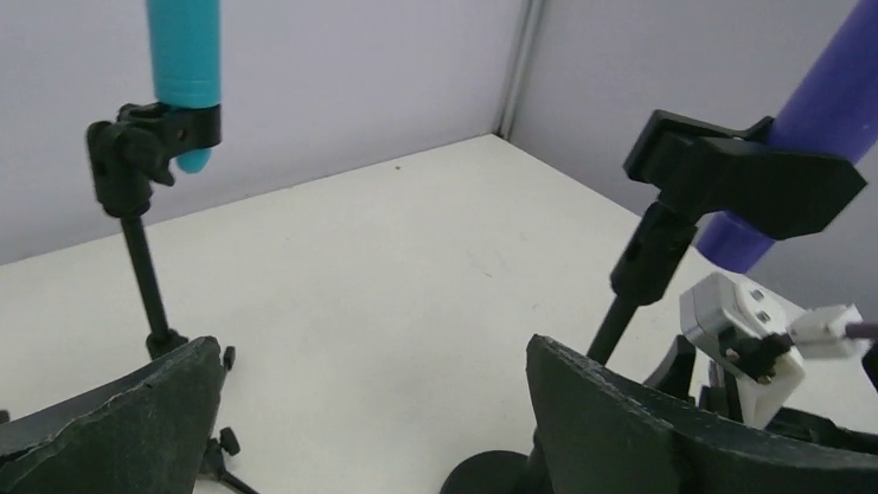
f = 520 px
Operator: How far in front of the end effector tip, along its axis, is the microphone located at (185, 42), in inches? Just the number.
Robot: 5.8
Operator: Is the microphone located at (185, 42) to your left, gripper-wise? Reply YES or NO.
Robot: YES.
